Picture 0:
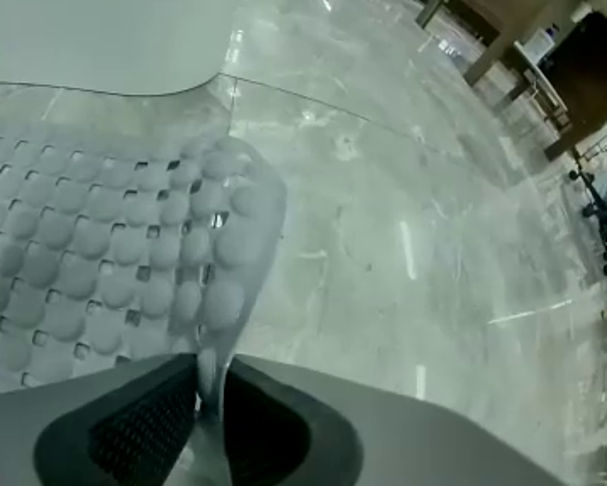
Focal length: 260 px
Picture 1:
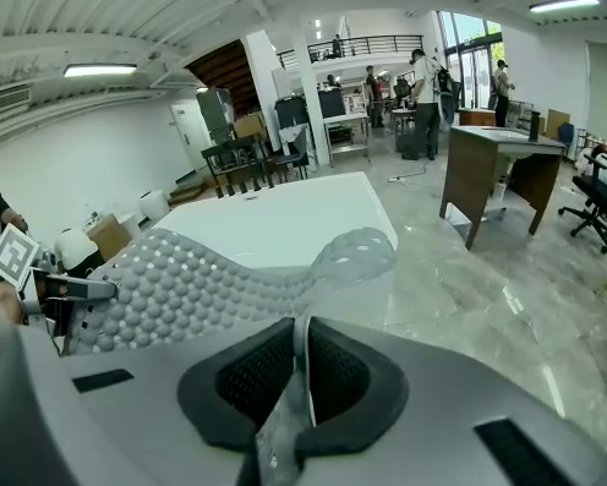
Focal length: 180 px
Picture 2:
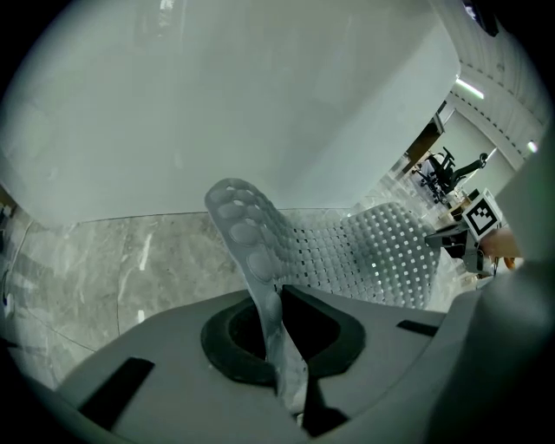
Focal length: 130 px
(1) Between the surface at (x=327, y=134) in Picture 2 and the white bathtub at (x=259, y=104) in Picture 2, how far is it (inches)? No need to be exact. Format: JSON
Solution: {"result_in": 5}
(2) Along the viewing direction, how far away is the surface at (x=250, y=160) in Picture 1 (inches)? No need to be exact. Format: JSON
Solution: {"result_in": 125}
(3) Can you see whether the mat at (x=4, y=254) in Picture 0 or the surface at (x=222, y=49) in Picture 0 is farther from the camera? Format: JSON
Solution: {"result": "surface at (x=222, y=49) in Picture 0"}
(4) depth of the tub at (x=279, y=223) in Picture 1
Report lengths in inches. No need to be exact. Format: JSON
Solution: {"result_in": 30}
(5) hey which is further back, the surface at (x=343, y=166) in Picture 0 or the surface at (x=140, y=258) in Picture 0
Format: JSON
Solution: {"result": "surface at (x=343, y=166) in Picture 0"}
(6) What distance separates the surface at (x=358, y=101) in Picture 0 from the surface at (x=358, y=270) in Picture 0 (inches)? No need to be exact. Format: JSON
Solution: {"result_in": 10}
